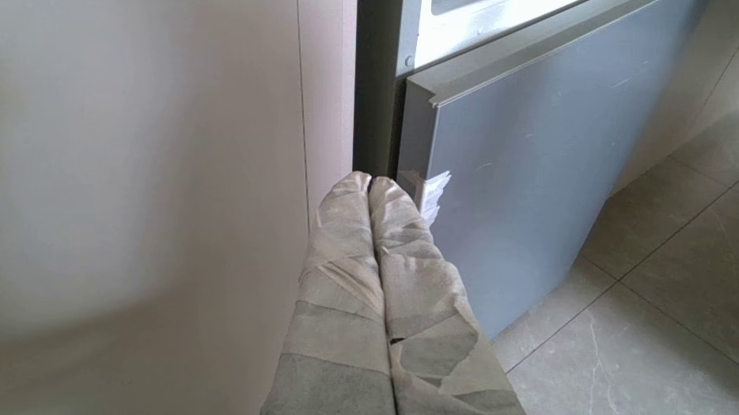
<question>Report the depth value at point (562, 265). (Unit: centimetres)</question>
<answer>Roughly 122.4cm from the viewpoint.</answer>
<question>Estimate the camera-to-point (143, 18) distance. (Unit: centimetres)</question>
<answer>Point (143, 18) sits about 35.7cm away.</answer>
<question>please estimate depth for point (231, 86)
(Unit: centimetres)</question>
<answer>Close to 44.2cm.</answer>
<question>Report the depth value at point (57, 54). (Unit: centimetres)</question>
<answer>33.1cm from the camera.</answer>
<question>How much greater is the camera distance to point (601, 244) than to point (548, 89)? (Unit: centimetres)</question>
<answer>About 83.9cm further away.</answer>
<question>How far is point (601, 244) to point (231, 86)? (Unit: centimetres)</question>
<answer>Roughly 131.3cm in a straight line.</answer>
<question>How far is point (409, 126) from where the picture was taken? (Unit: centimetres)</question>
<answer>57.7cm from the camera.</answer>
